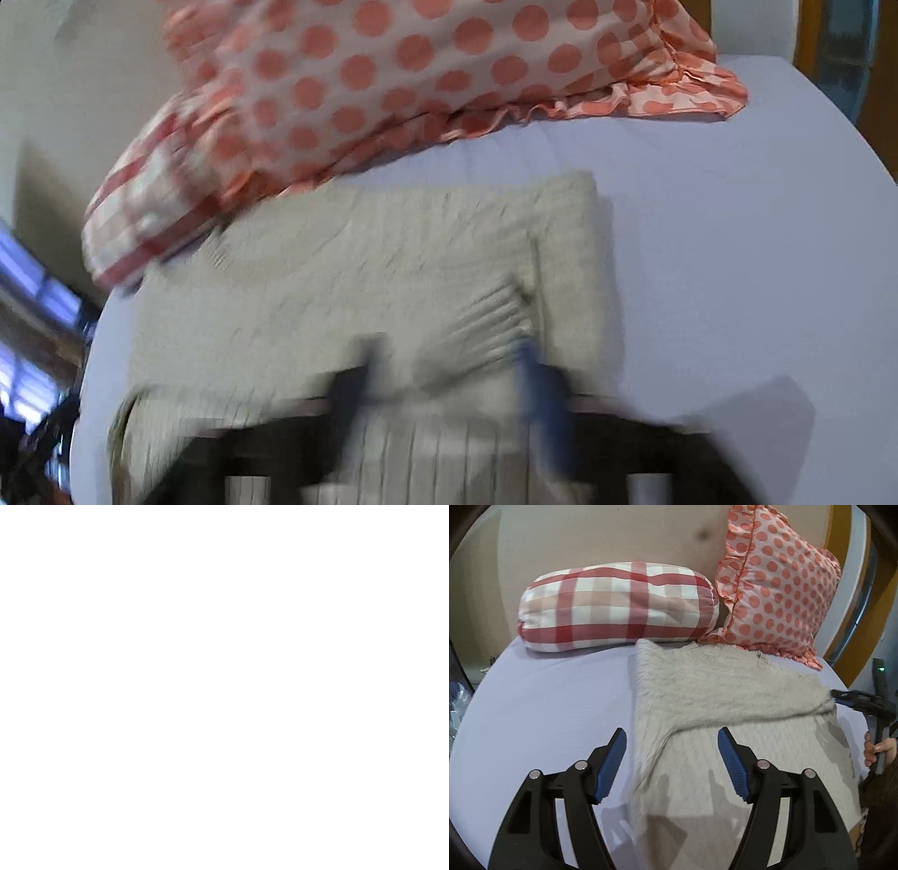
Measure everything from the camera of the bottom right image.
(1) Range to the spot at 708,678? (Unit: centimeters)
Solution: 29.3 centimeters
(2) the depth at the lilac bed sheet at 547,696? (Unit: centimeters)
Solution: 20.4 centimeters
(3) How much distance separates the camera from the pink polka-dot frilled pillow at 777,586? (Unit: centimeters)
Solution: 29.3 centimeters
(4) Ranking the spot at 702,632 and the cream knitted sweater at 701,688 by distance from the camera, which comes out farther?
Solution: the spot at 702,632
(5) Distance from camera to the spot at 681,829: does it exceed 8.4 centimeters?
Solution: yes
